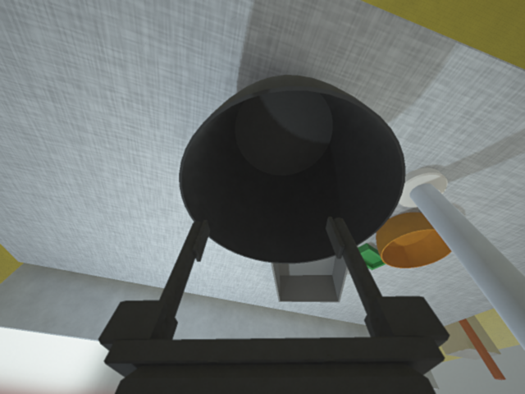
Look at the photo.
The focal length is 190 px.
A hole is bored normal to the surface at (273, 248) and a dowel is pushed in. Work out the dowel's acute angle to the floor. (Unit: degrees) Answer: about 2°
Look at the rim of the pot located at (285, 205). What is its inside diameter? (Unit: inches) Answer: about 8.6 inches
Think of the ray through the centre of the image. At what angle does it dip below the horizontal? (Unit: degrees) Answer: about 50°
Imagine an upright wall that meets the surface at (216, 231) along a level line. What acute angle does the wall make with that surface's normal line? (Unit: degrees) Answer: about 89°
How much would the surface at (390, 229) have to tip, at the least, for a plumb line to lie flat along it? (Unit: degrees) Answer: about 8°
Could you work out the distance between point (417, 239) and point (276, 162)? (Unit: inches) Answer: about 17.2 inches
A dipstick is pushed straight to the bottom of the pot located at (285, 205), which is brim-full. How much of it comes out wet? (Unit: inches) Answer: about 7.5 inches
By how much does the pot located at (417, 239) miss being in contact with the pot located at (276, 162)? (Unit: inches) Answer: about 9.0 inches
